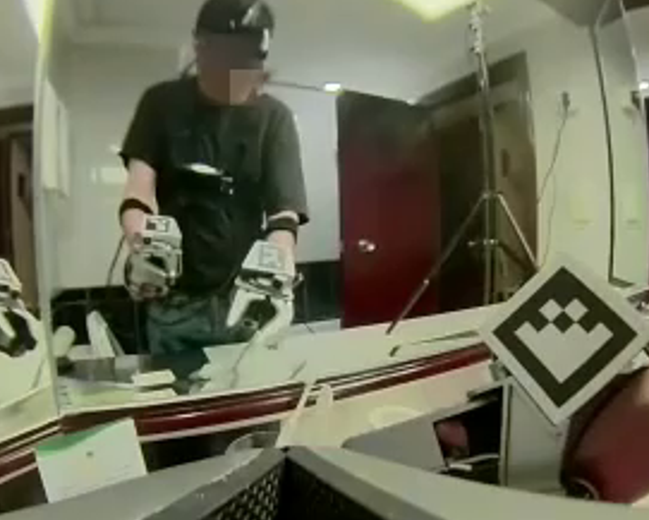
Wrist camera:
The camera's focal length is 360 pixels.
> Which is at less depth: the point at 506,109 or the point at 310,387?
point at 310,387
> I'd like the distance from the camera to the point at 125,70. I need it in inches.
59.4
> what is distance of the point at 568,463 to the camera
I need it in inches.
5.9
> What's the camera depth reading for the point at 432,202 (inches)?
87.8
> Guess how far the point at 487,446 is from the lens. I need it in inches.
7.3
